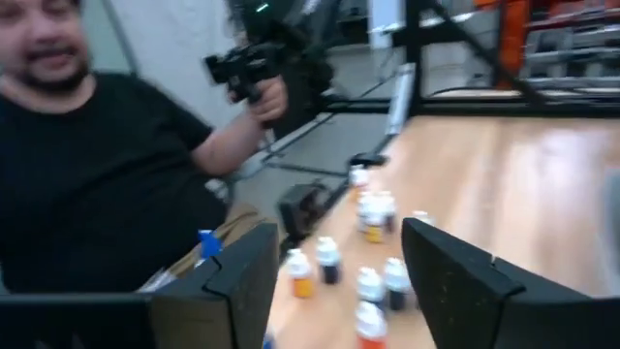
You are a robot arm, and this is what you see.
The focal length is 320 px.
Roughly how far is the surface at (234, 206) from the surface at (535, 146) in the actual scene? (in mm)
I get 629 mm.
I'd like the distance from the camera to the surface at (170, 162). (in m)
0.664 m.
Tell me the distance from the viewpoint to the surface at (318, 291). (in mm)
About 294 mm.
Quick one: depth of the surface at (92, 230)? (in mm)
It's roughly 536 mm from the lens.
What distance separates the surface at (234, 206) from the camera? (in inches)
Maybe 31.1 in.
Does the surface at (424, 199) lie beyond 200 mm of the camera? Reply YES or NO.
YES
